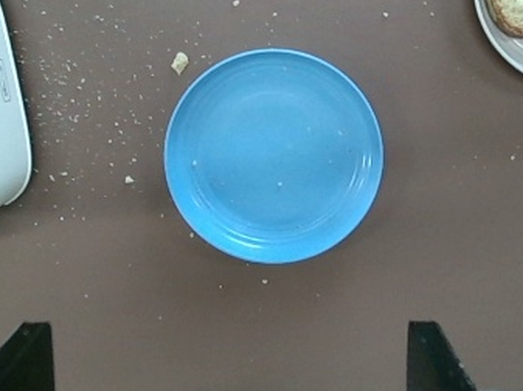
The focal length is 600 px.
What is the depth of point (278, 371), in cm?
59.5
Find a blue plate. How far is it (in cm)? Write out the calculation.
Pixel: (273, 140)
Edges: (165, 156), (382, 156)
Size in pixels = 382 − 165 = 217 px
True size ≈ 19.7 cm
Distance = focal length × true size ÷ size in pixels = 600 × 19.7 ÷ 217 = 54.5 cm
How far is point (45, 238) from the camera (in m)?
0.579
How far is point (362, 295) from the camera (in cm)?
58.4
